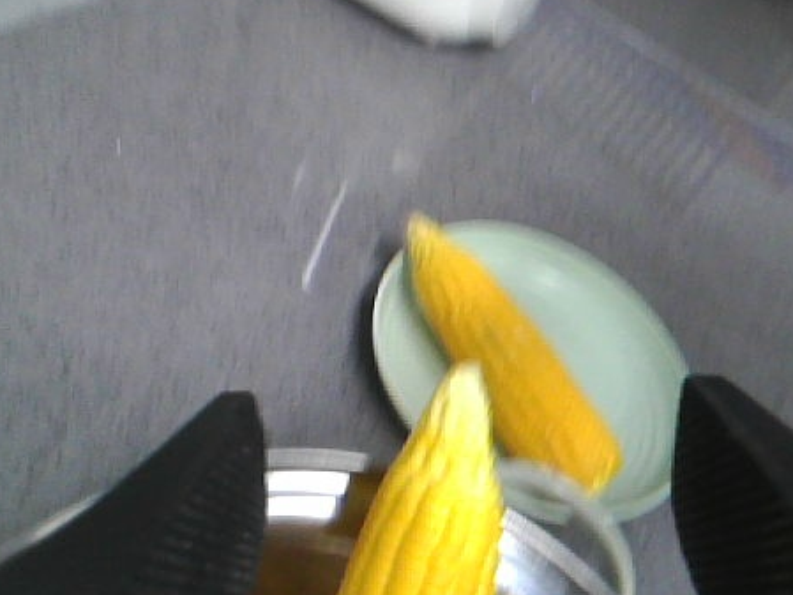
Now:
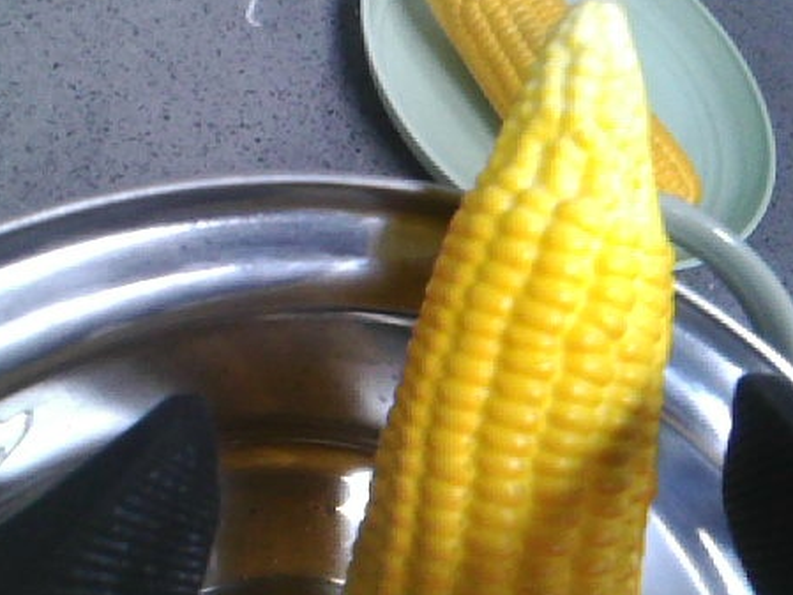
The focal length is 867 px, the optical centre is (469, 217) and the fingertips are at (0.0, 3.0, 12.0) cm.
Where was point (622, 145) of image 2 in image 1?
[466, 454]
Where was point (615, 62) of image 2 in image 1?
[466, 406]
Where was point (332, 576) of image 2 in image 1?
out of view
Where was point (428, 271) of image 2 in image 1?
[363, 521]
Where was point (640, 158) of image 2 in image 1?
[477, 460]
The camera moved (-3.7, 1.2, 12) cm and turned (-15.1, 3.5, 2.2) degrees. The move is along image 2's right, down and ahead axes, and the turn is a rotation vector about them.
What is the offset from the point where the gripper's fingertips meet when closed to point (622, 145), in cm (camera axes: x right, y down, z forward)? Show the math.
In image 1: (466, 454)
Lens distortion: small
Without the rotation = (466, 454) rotated by (15.1, -3.5, -2.2) degrees = (418, 221)
Shift in x = 418 − 622 = -204 px
Pixels from centre = 418 − 469 = -51 px
Depth = (focal length × move right − pixels from centre × move ahead) / shift = (867 × (-3.7) − (-51) × 12) / (-204) = (-3207.9 − (-612)) / (-204) = -2595.9 / (-204) = 12.7 cm
Right of the camera = (x − centre x) × depth / focal length = (622 − 469) × 12.7 / 867 = 2.2 cm
Down from the camera = (y − centre y) × depth / focal length = (145 − 217) × 12.7 / 867 = -1.1 cm
From the fingertips = (right, down, depth) − fingertips = (2.2, -1.1, 12.7) − (0.0, 3.0, 12.0) = (2.2, -4.1, 0.7) cm
Between the fingers? no
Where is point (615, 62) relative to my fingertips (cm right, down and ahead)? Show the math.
In image 1: (466, 406)
Lens distortion: small
Without the rotation = (466, 406) rotated by (15.1, -3.5, -2.2) degrees = (416, 176)
Shift in x = 416 − 615 = -199 px
Pixels from centre = 416 − 469 = -53 px
Depth = (focal length × move right − pixels from centre × move ahead) / shift = (867 × (-3.7) − (-53) × 12) / (-199) = (-3207.9 − (-636)) / (-199) = -2571.9 / (-199) = 12.9 cm
Right of the camera = (x − centre x) × depth / focal length = (615 − 469) × 12.9 / 867 = 2.2 cm
Down from the camera = (y − centre y) × depth / focal length = (62 − 217) × 12.9 / 867 = -2.3 cm
From the fingertips = (right, down, depth) − fingertips = (2.2, -2.3, 12.9) − (0.0, 3.0, 12.0) = (2.2, -5.3, 0.9) cm
Between the fingers? no
